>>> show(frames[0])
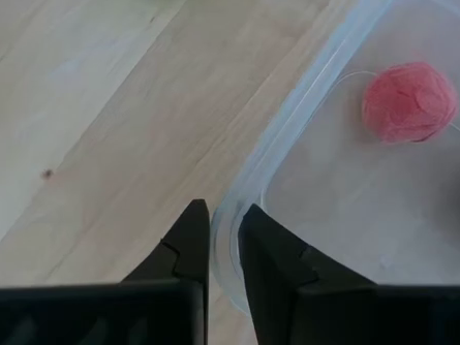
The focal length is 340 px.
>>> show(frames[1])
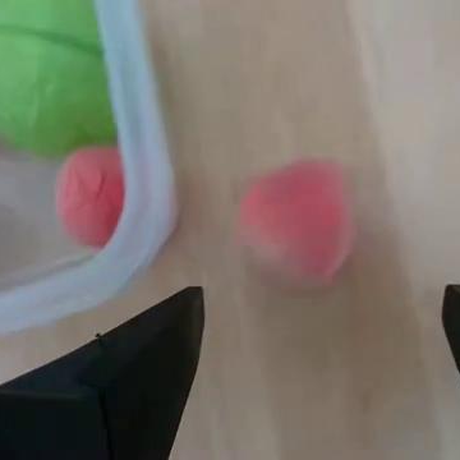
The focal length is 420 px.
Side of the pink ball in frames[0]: right.
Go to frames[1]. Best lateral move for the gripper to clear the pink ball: right.
